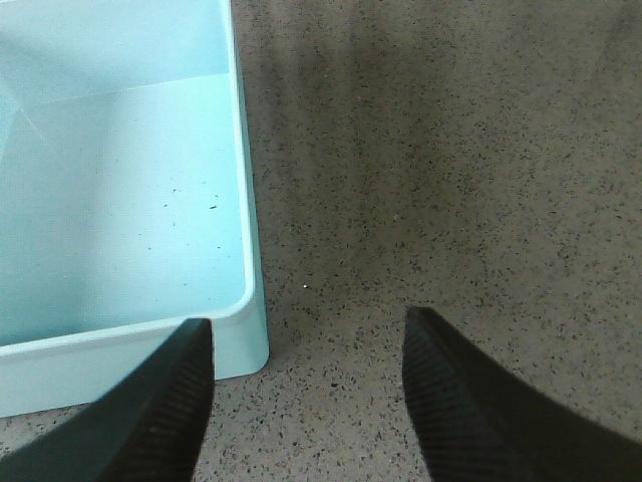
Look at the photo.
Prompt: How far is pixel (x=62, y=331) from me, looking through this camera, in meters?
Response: That's 0.335 meters.

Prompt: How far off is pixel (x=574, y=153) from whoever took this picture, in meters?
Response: Maybe 0.391 meters.

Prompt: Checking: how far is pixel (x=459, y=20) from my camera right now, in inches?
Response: I'd say 19.8 inches.

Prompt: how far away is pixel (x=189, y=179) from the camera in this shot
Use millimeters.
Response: The camera is 405 millimeters from pixel (x=189, y=179).

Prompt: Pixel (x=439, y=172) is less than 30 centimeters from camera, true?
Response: No

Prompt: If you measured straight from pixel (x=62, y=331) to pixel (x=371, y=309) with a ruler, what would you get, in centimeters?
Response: Roughly 20.9 centimeters.

